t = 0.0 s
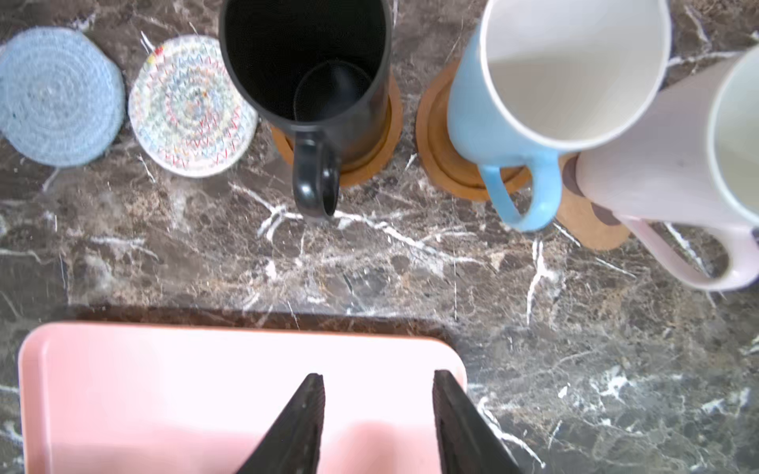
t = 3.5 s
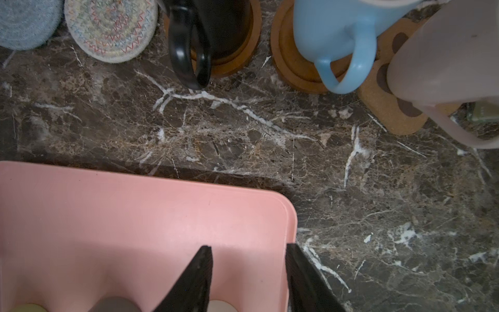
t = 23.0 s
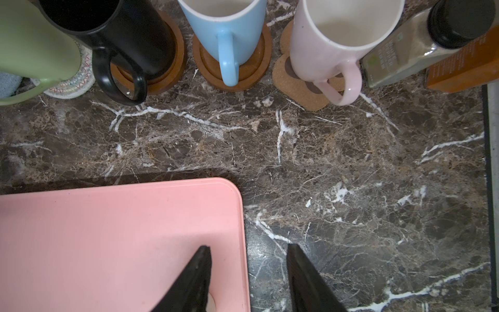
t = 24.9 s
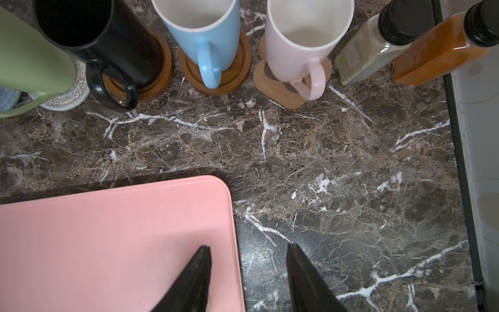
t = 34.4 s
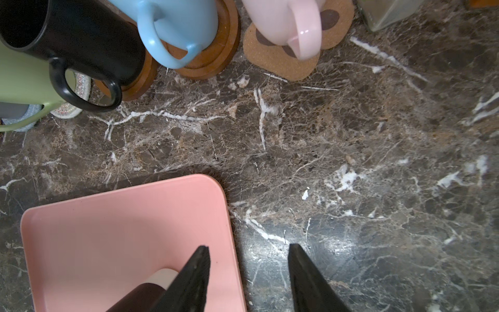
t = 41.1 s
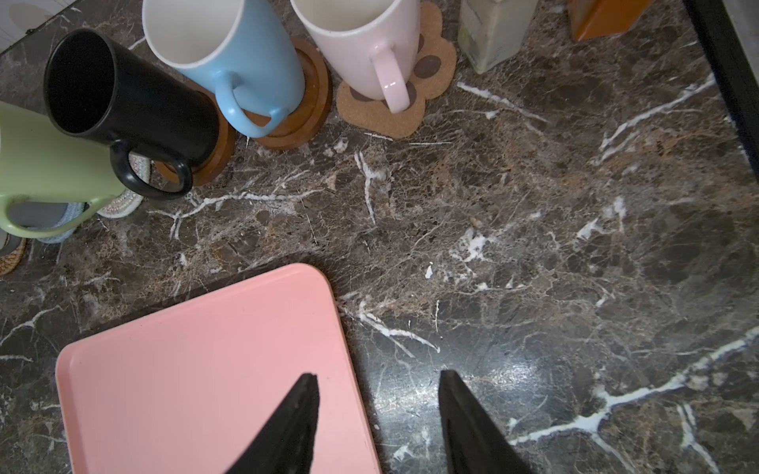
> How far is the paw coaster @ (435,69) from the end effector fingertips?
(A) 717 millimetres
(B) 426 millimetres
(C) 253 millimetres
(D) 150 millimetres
C
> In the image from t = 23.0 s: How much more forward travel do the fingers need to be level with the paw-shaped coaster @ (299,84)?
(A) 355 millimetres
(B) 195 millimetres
B
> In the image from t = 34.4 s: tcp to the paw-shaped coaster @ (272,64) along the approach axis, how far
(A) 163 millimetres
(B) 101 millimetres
A
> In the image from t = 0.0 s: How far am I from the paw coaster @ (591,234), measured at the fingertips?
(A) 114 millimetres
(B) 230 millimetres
B
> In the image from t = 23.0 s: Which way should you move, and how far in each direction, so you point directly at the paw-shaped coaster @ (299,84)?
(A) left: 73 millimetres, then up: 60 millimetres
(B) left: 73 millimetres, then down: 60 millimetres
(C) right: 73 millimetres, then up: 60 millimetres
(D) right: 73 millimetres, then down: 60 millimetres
C
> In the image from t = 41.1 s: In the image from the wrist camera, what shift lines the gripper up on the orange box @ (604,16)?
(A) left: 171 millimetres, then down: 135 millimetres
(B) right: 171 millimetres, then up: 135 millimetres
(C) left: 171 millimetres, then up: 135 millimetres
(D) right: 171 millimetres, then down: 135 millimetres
B
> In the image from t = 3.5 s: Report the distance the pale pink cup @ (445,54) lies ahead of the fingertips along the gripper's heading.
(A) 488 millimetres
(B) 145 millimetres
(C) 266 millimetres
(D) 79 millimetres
D
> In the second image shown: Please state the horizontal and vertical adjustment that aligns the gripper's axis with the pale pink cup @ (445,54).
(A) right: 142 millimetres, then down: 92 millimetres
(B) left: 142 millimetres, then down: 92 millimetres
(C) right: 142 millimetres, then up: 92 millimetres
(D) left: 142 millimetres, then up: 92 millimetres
C
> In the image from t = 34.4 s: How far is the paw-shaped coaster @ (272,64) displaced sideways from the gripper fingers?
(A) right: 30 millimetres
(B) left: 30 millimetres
A
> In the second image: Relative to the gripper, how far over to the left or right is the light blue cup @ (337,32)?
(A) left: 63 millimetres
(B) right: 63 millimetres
B
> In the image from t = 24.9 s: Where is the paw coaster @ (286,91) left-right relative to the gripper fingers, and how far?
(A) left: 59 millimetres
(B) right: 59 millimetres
B
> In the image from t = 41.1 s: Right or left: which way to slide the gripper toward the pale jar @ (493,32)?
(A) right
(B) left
A
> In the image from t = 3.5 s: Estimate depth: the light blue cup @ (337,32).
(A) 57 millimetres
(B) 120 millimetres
B
